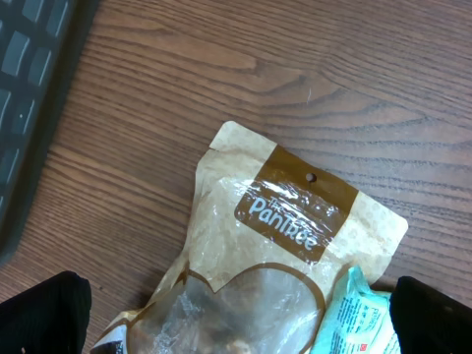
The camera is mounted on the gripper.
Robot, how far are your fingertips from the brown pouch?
13.3 centimetres
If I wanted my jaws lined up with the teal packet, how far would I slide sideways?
right by 7.8 centimetres
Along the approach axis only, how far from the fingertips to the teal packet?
7.0 centimetres
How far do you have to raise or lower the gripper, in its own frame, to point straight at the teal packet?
down by 10.7 centimetres
